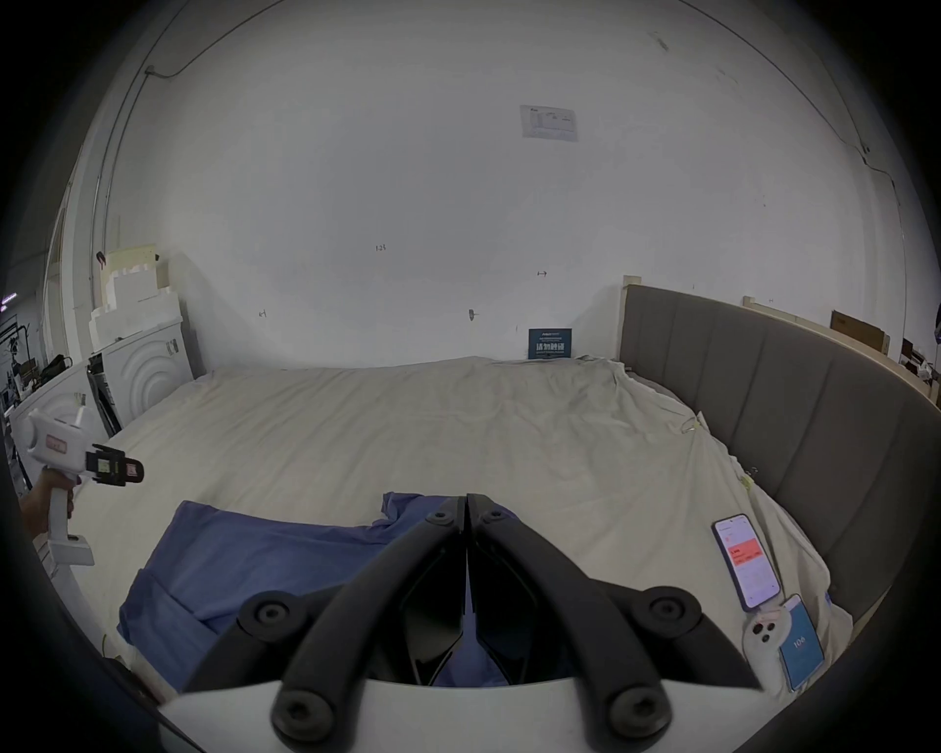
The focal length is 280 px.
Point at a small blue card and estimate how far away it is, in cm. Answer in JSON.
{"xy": [547, 343], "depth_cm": 107.9}
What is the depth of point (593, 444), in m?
0.51
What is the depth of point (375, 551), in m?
0.31
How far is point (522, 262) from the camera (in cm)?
97.2
